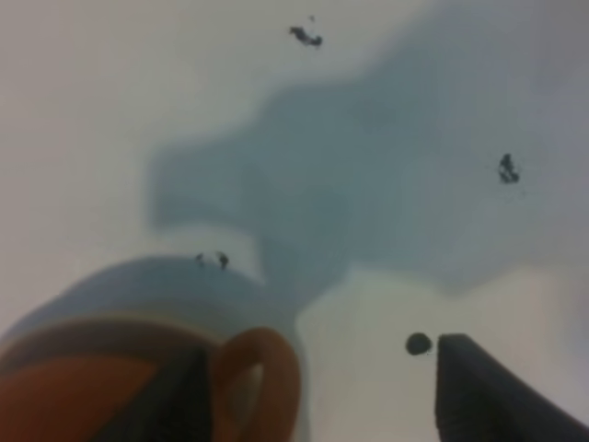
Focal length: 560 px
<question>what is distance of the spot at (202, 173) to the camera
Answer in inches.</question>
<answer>6.4 inches</answer>
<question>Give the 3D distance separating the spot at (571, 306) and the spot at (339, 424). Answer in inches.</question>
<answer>3.3 inches</answer>
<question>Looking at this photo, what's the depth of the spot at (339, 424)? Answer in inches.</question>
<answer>7.2 inches</answer>
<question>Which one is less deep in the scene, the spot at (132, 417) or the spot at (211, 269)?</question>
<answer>the spot at (132, 417)</answer>
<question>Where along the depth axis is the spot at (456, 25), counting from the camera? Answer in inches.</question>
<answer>6.2 inches</answer>
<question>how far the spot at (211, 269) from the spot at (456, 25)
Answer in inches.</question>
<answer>3.9 inches</answer>
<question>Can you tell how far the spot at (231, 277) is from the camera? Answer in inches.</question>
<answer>6.7 inches</answer>
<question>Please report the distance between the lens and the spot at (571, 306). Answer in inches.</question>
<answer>7.0 inches</answer>
